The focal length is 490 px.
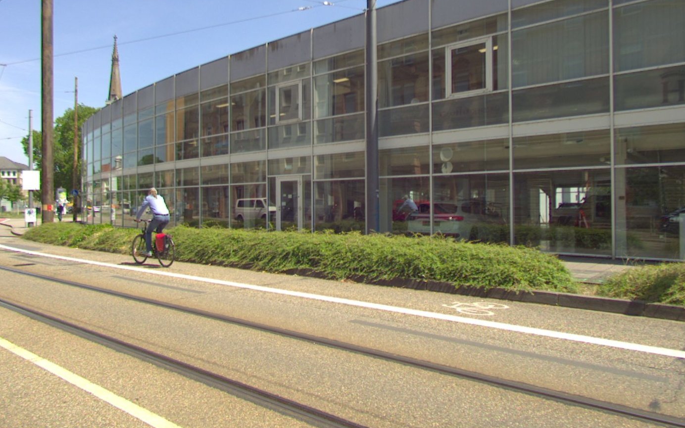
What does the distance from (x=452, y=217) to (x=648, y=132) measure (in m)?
4.89

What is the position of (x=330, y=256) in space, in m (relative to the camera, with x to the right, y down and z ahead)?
(-0.25, 0.82, 9.92)

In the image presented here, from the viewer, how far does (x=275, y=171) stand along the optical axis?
750 inches

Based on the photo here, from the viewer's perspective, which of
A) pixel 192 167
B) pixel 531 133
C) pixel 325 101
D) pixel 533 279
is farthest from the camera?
pixel 192 167

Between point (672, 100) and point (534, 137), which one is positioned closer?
point (672, 100)

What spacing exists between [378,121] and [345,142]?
1.39 m

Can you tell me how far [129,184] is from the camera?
1106 inches

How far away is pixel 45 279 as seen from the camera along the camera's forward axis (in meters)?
9.40

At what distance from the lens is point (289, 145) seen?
17.1 meters

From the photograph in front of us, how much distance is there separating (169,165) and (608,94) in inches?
686

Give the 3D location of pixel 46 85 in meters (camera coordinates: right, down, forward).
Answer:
(-13.84, -5.82, 21.85)

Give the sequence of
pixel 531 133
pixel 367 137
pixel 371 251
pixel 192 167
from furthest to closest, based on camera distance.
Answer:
pixel 192 167
pixel 367 137
pixel 531 133
pixel 371 251

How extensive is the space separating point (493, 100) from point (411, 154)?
3258 mm

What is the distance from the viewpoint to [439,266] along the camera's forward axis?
8.53m

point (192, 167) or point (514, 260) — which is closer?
point (514, 260)

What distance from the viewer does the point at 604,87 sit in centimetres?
1139

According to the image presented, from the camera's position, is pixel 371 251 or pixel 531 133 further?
pixel 531 133

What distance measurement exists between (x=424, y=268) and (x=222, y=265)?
5188 mm

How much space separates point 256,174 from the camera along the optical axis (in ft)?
64.7

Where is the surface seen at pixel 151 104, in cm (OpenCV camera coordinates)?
(-934, -519, 2327)

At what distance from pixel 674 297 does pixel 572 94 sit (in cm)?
635

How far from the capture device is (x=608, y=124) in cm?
1131

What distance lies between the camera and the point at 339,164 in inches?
678
